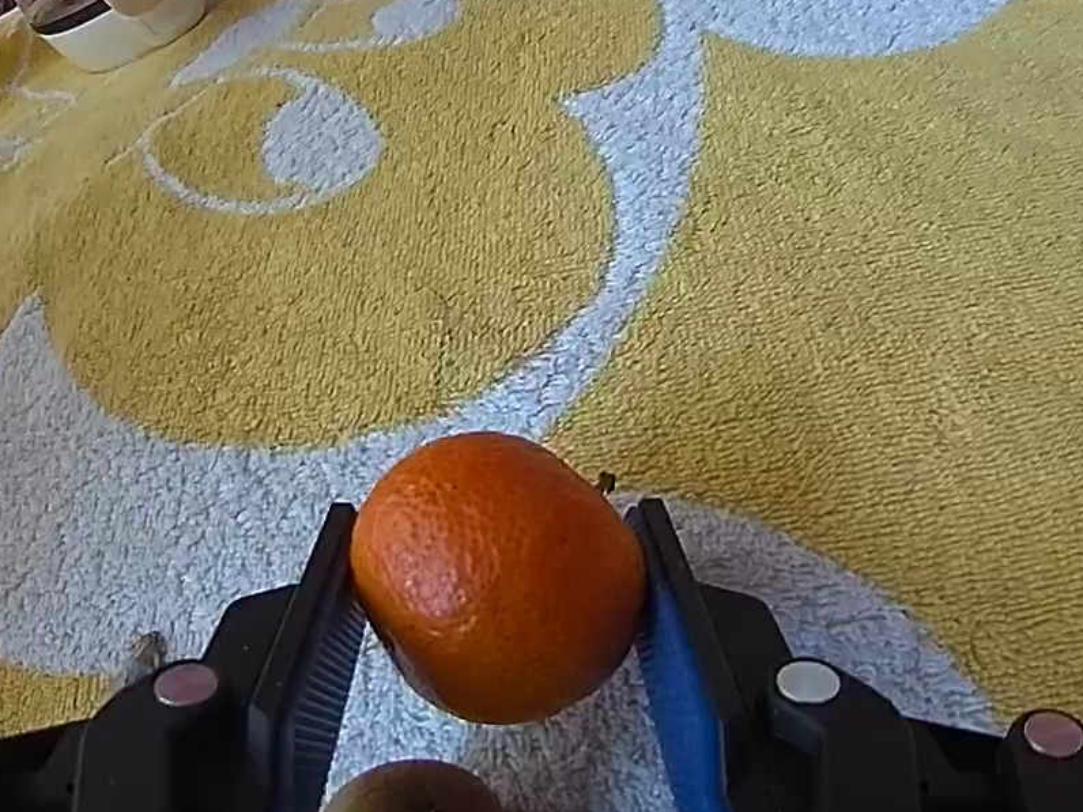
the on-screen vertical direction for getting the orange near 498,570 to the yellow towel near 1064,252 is up
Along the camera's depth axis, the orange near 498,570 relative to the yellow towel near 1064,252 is closer.
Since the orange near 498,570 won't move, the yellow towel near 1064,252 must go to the left in the image to meet it.
